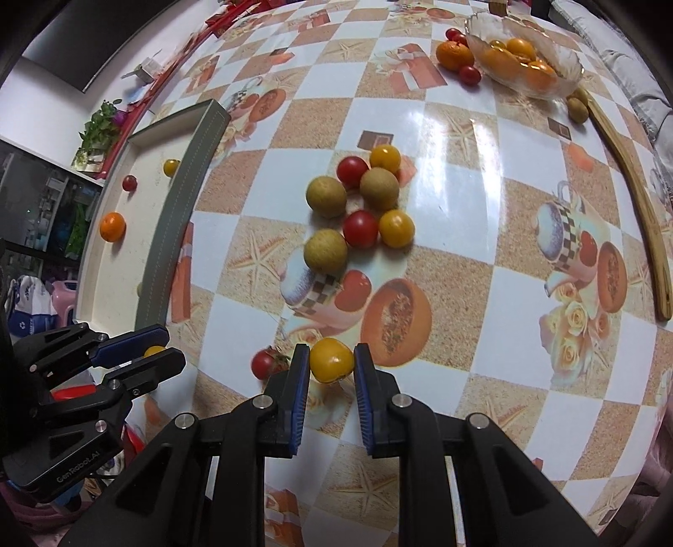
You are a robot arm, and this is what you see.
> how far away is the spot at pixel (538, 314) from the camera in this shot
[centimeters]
12.1 centimeters or so.
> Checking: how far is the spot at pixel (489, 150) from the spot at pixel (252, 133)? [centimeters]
They're about 21.0 centimeters apart.
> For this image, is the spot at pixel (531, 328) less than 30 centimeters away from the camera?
Yes.
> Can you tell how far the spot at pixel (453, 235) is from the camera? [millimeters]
The spot at pixel (453, 235) sits about 146 millimeters away.
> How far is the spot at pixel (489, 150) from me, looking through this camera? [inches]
Looks like 5.7 inches.
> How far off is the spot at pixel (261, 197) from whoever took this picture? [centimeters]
It's 19.3 centimeters away.
